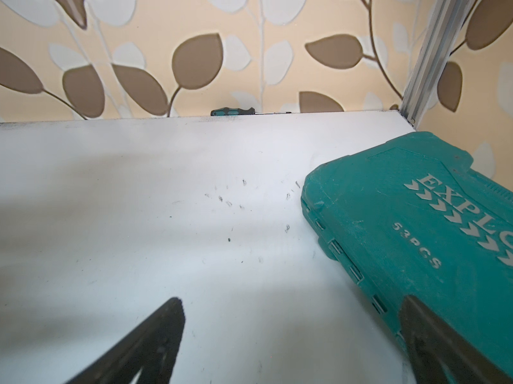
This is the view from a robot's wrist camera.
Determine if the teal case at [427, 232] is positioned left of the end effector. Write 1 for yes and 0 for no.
0
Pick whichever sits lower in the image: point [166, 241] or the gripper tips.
the gripper tips
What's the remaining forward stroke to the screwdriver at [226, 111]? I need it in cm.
about 39.4 centimeters
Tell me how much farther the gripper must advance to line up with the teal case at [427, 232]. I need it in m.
about 0.075 meters
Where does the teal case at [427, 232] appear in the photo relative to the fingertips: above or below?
above
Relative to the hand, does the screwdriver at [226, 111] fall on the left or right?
left
